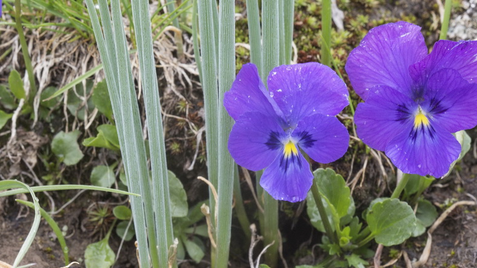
**need width of the violet flower petal at (386, 57)**
0.8 inches

**which one closer to camera, the flower stalk at (24, 44) or the violet flower petal at (386, 57)?**
the violet flower petal

